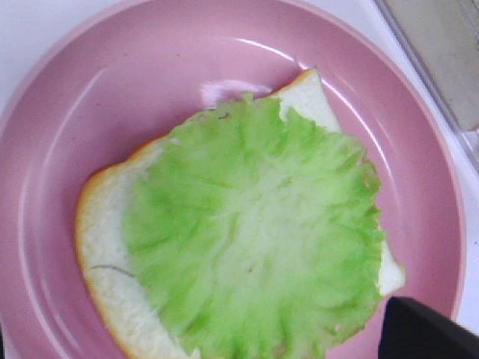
**Which side of the image is free of the bread @ (134, 325), left or right?**
right

**To centre the plate @ (149, 62) in a zoomed-in view, which direction should the view window pan, right or left?**
left

